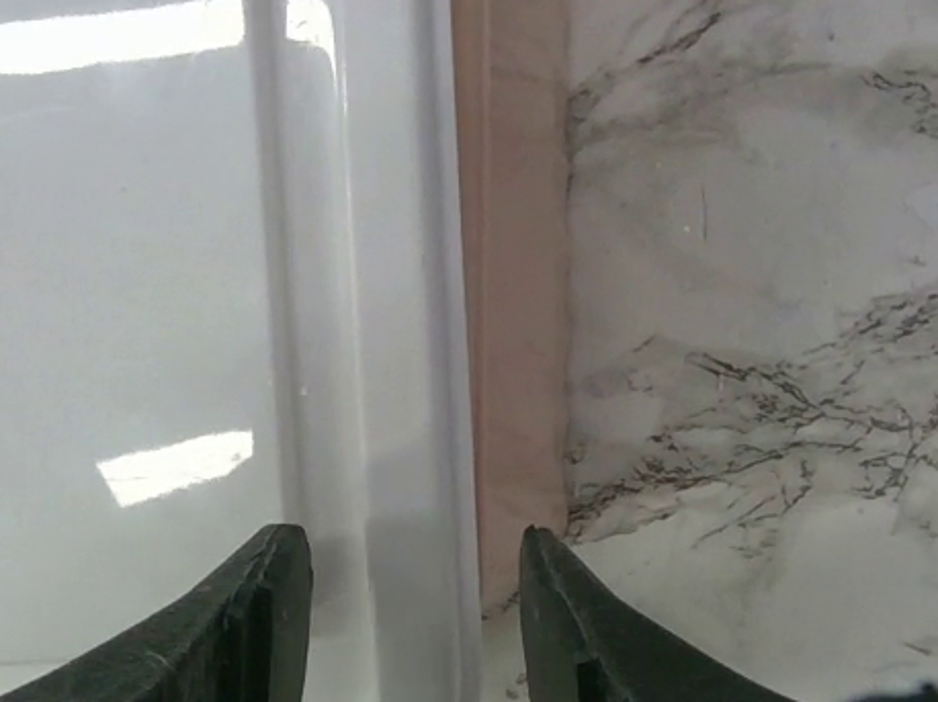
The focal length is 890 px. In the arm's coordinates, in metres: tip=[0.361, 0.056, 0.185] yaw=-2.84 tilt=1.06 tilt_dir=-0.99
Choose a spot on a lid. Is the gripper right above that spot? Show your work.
Lid: pixel (19, 269)
Where the gripper would land: (425, 545)
Error right in the image ≈ -0.063 m
Error up in the image ≈ 0.049 m
Image right, in the arm's axes = (cos(yaw), sin(yaw)) = (cos(-2.84), sin(-2.84)) = (-0.955, -0.297)
Image up, in the arm's axes = (-sin(yaw), cos(yaw)) = (0.297, -0.955)
Move = error right × image right + error up × image up = -0.063 × (-0.955, -0.297) + 0.049 × (0.297, -0.955) = (0.075, -0.028) m
Target = tip + move = (0.361, 0.056) + (0.075, -0.028) = (0.436, 0.028) m
Length of the move = √(0.075² + (-0.028)²) = 0.080 m
Lined up (within 0.02 m)? 0.080 ≥ 0.02, so no
